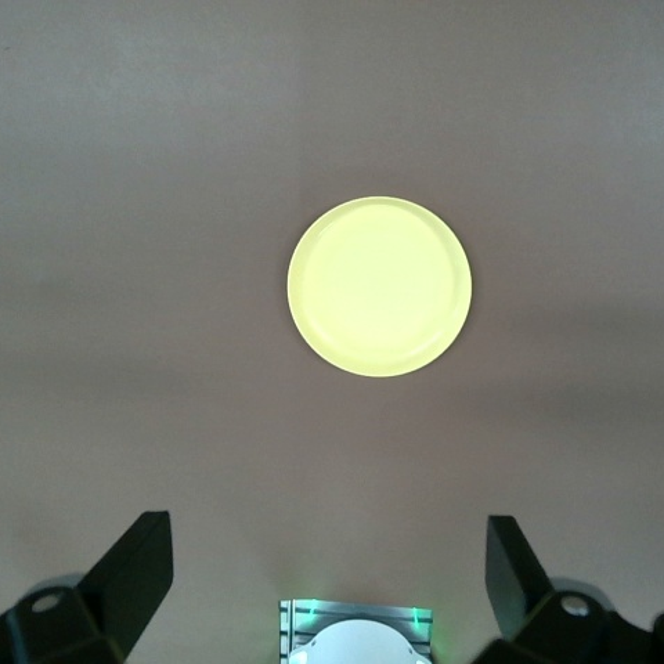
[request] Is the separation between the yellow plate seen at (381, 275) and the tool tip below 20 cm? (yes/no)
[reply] No.
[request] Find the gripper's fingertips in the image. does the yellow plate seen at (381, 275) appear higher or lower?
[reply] Higher.
